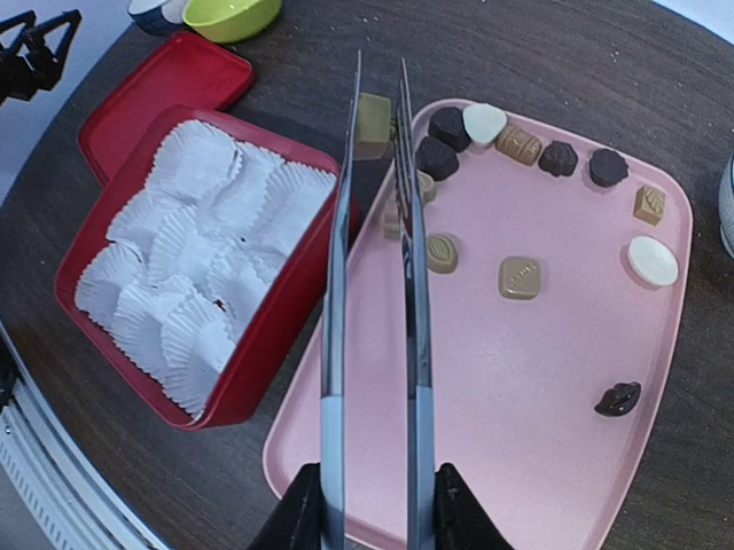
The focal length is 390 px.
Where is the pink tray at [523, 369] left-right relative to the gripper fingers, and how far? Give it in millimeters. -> Right by 89 mm.
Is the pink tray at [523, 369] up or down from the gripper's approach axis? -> Down.
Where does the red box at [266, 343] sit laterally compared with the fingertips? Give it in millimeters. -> Left by 64 mm.
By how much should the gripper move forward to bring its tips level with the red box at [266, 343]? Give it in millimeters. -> About 120 mm.
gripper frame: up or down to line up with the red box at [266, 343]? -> Down.
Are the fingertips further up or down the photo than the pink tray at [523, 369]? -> Down.
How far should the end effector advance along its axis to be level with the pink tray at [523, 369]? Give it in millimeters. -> About 116 mm.
